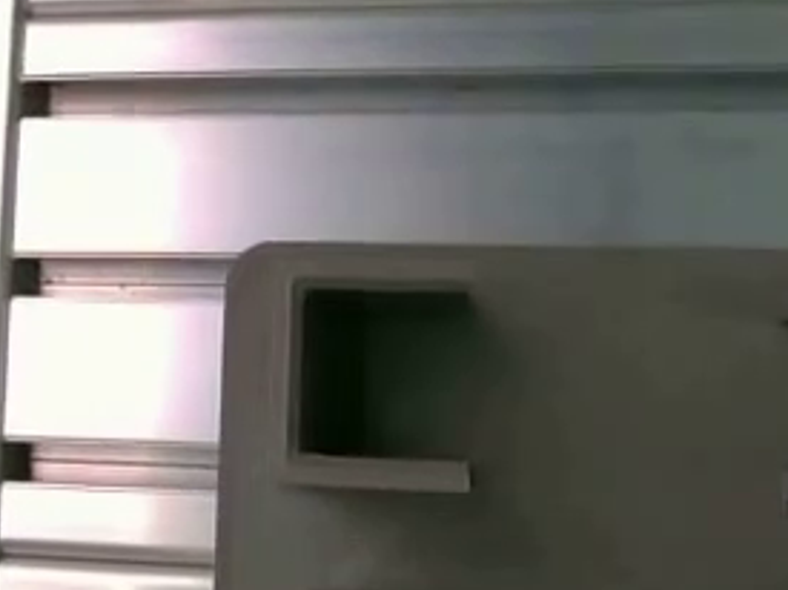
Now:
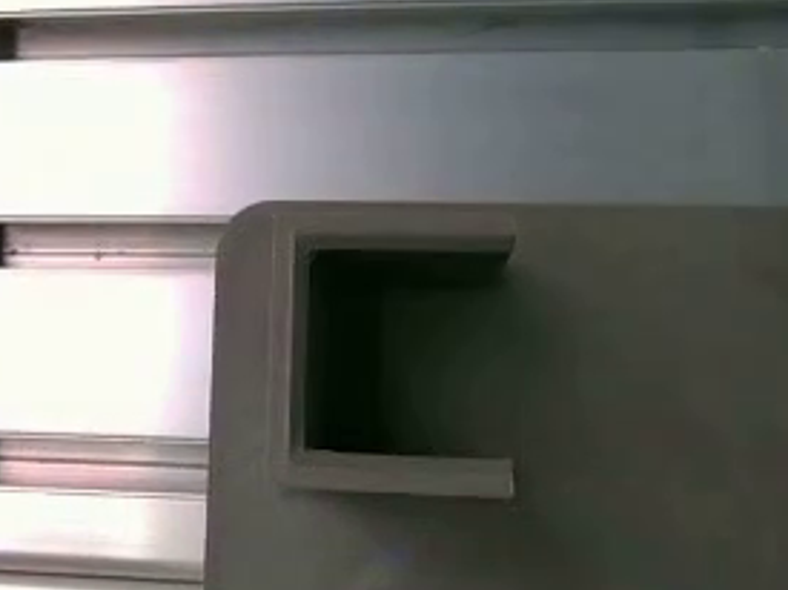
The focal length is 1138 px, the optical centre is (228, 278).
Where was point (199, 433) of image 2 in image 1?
[211, 439]
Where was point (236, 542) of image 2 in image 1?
[242, 531]
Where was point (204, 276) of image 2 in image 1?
[215, 304]
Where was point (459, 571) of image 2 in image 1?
[431, 555]
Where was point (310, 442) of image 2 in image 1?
[304, 446]
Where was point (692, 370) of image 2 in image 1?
[627, 386]
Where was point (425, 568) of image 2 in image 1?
[402, 553]
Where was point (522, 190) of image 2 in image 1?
[486, 232]
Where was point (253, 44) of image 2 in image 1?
[257, 104]
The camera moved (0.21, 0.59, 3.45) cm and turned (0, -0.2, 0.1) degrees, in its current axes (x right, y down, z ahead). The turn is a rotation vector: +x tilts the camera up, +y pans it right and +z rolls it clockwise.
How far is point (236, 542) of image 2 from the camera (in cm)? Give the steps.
Same point in image 1: (242, 531)
Lens distortion: small
Without the rotation = (242, 531) rotated by (0, 0.2, -0.1) degrees = (246, 531)
Parallax in y = 531 - 542 = -11 px
Pixels from centre = 531 - 278 = 253 px
Depth = (focal length * move down - pixels from centre * move ahead) / parallax = (1138 * 0.59 - 253 * 3.45) / (-11) = (671.42 - 872.85) / (-11) = -201.43 / (-11) = 18.3 cm
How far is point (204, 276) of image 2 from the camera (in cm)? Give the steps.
Same point in image 1: (215, 304)
Lens distortion: small
Without the rotation = (215, 304) rotated by (0, 0.2, -0.1) degrees = (219, 304)
Parallax in y = 304 - 276 = 28 px
Pixels from centre = 304 - 278 = 26 px
Depth = (focal length * move down - pixels from centre * move ahead) / parallax = (1138 * 0.59 - 26 * 3.45) / 28 = (671.42 - 89.7) / 28 = 581.72 / 28 = 20.8 cm
